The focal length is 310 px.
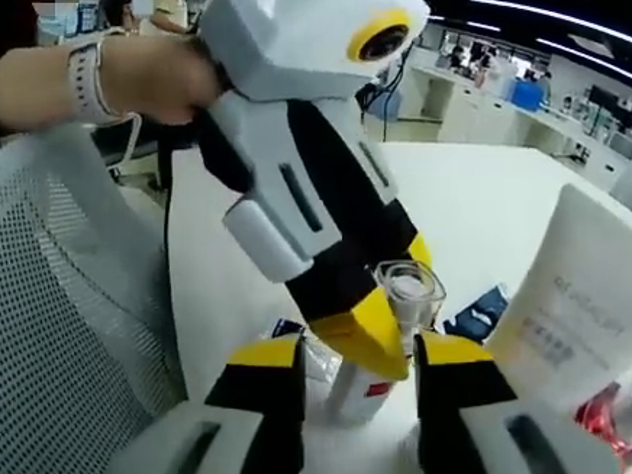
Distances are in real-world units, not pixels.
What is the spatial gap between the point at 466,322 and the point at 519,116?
263.5cm

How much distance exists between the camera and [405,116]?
10.952 feet

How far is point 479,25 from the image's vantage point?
394.1cm

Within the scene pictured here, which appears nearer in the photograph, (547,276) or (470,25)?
(547,276)

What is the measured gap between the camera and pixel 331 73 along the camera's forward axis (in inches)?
4.00

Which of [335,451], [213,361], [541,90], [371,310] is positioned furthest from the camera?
[541,90]

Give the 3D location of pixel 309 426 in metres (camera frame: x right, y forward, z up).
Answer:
(-0.009, 0.175, -0.127)

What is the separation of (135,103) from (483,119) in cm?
286.7

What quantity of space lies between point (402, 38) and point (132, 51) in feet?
0.417

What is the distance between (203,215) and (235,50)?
28.0 cm

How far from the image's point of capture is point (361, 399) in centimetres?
15.4

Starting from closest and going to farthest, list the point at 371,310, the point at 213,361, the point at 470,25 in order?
the point at 371,310
the point at 213,361
the point at 470,25

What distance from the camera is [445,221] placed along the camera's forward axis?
0.395 metres

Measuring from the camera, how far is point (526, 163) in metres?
0.694

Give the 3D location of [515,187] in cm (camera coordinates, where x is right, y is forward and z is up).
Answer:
(41.0, 53.0, 9.4)

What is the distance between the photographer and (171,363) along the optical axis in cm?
20.4

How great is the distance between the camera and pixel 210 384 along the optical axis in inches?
7.51

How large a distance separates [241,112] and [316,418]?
0.612 feet

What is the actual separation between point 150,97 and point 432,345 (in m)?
0.162

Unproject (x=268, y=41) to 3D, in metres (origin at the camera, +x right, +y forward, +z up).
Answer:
(-0.016, 0.078, 0.058)

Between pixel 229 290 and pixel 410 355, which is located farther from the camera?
pixel 229 290

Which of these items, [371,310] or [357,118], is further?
[357,118]

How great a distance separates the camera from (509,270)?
1.052 ft
